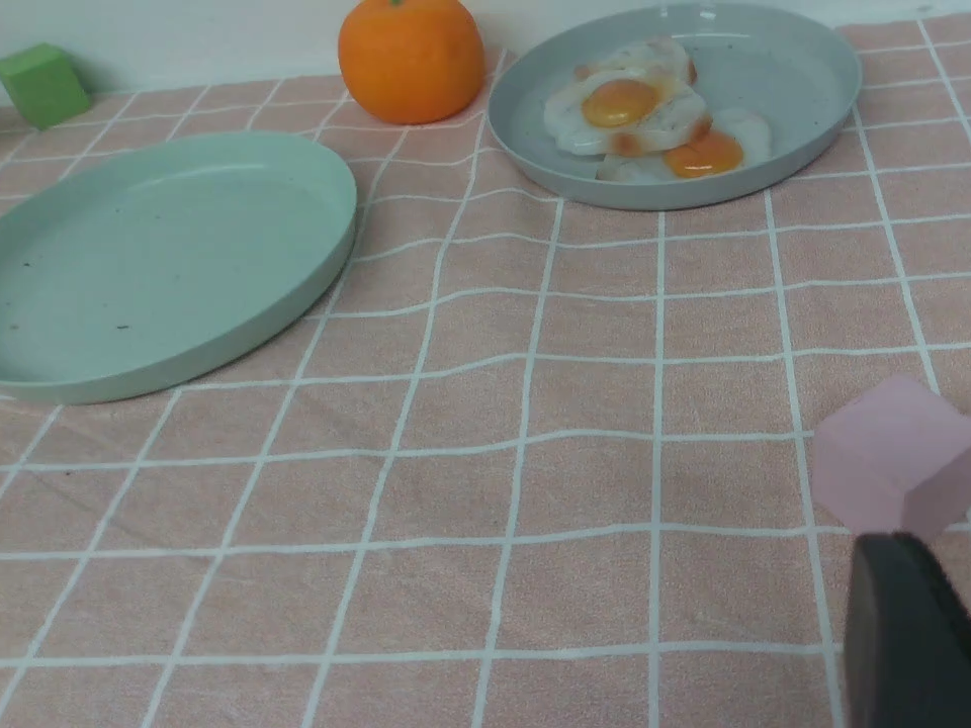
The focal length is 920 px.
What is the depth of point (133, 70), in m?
0.580
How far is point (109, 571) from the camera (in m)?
0.303
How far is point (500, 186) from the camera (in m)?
0.443
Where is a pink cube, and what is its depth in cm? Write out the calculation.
Pixel: (901, 448)
Edge pixels: (826, 419), (966, 509)
Span in pixels = sqrt((966 - 826)^2 + (509 - 419)^2) = 166 px
Real span ≈ 5.0 cm
Distance = focal length * real span / span in pixels = 920 * 5.0 / 166 = 27.7 cm
